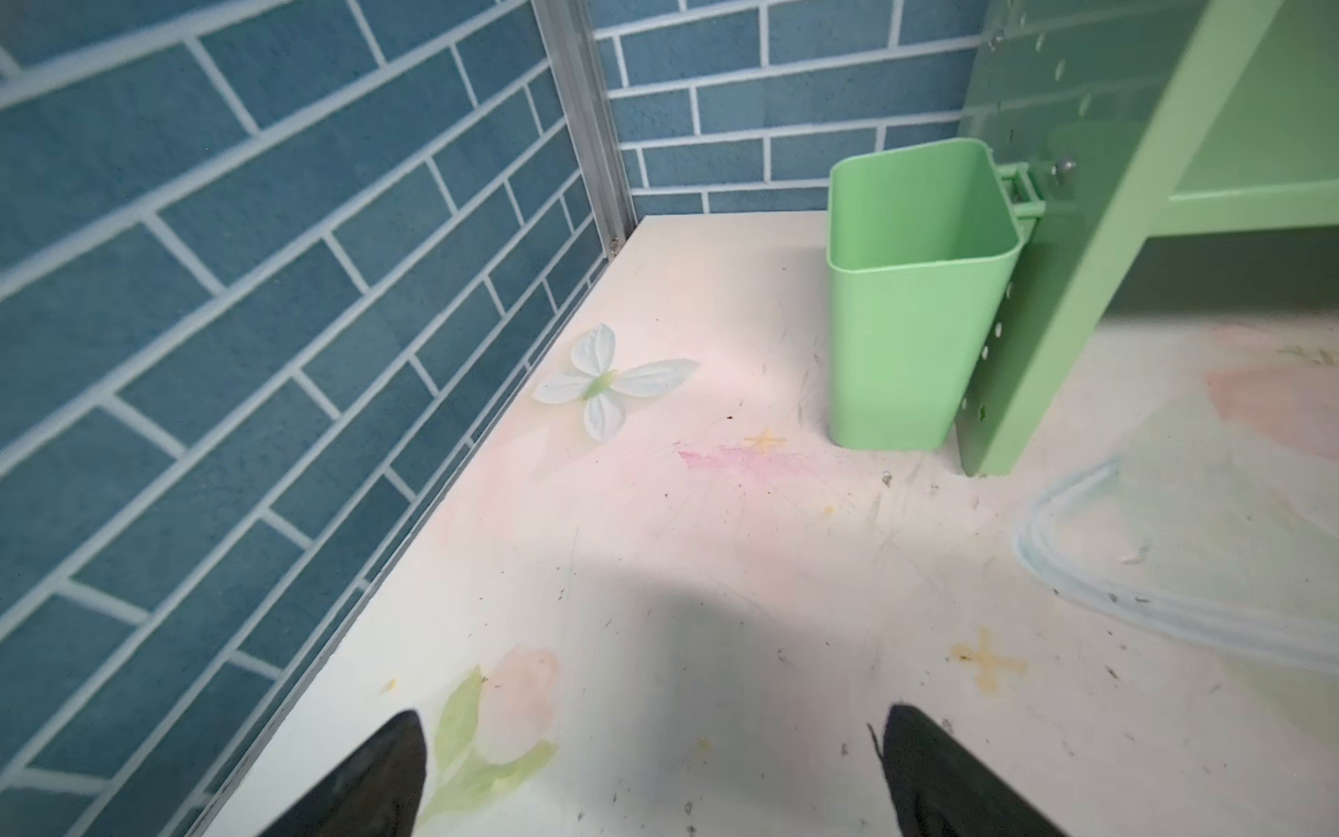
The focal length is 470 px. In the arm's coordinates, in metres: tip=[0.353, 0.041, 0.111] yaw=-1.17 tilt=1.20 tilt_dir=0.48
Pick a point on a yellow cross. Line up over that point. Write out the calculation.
Yellow cross: pixel (992, 664)
Going straight down, the gripper lands at: (702, 808)
Error right in the picture ≈ 0.116 m
Error up in the picture ≈ 0.039 m
Picture right, in the arm's axes = (cos(yaw), sin(yaw)) = (cos(-1.17), sin(-1.17)) = (0.390, -0.921)
Picture up, in the arm's axes = (-sin(yaw), cos(yaw)) = (0.921, 0.390)
Move = error right × picture right + error up × picture up = 0.116 × (0.390, -0.921) + 0.039 × (0.921, 0.390) = (0.081, -0.092) m
Target = tip + move = (0.353, 0.041) + (0.081, -0.092) = (0.434, -0.051) m
Distance to move = √(0.081² + (-0.092)²) = 0.123 m
Already lined up (within 0.02 m)? 0.123 ≥ 0.02, so no
